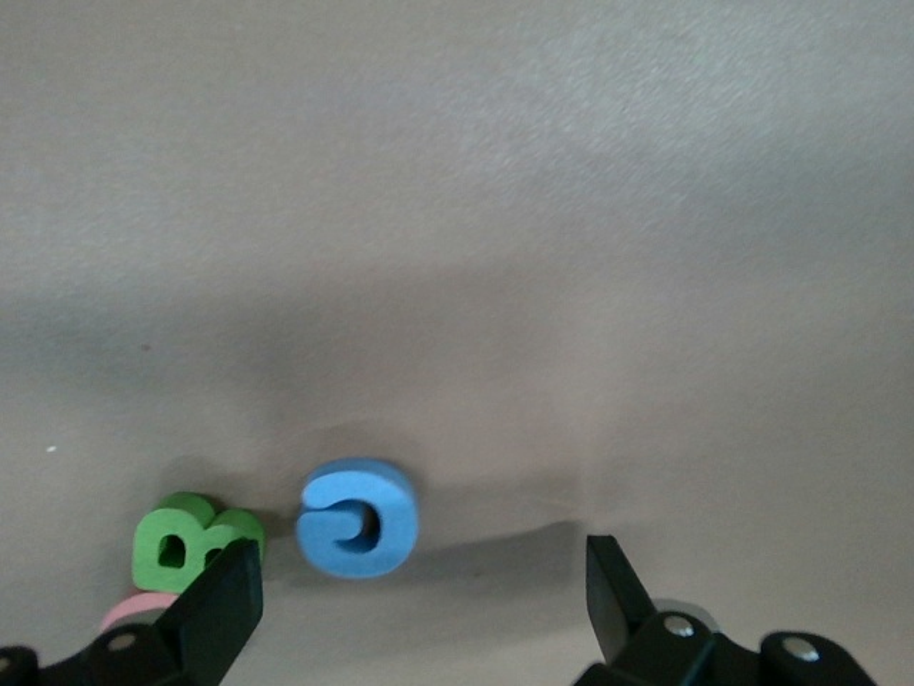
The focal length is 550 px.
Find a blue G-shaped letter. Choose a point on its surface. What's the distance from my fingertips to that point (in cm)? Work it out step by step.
Where the fingertips would meet: at (423, 546), depth ≈ 16.4 cm
Blue G-shaped letter: at (357, 532), depth ≈ 14.5 cm
Forward = object depth - fingertip depth = 14.5 - 16.4 = -1.9 cm
Right of the fingertips ≈ -1.6 cm
Down from the fingertips ≈ -1.1 cm
Total distance = √(forward² + right² + down²) = √((-1.9)² + (-1.6)² + (-1.1)²) = 2.7 cm
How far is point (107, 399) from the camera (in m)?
0.141
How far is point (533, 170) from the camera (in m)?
0.133
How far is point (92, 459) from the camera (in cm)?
14.4
